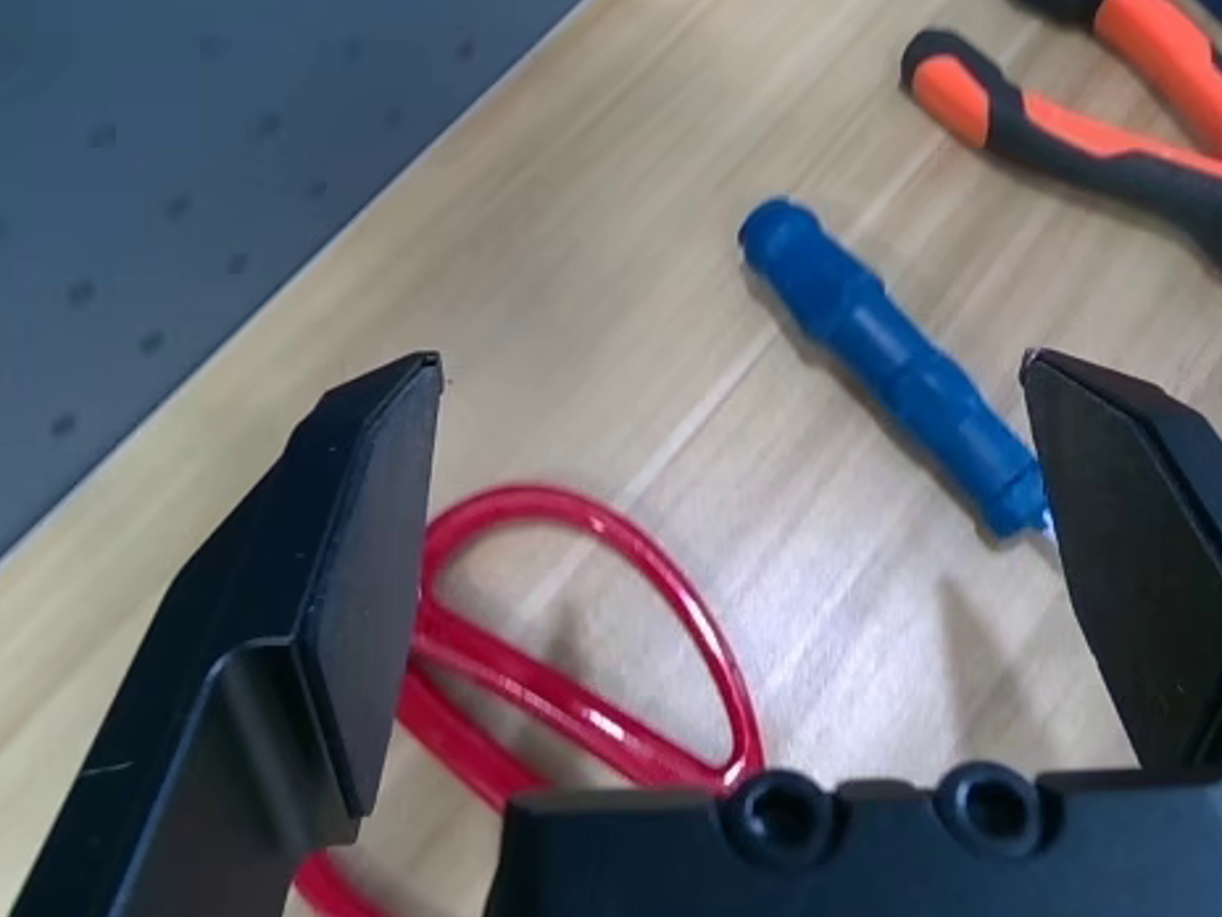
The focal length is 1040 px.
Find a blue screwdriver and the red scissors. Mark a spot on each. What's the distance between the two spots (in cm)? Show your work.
Blue screwdriver: at (830, 293), depth: about 23.5 cm
Red scissors: at (451, 641), depth: about 21.8 cm
Offset across the image: about 11.0 cm
Depth offset = 23.5 - 21.8 = 1.7 cm
Total distance = sqrt(offset across the image^2 + depth offset^2) = sqrt(11.0^2 + 1.7^2) = 11.1 cm
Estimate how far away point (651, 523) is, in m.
0.231
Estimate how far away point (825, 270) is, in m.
0.237
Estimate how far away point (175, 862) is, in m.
0.068
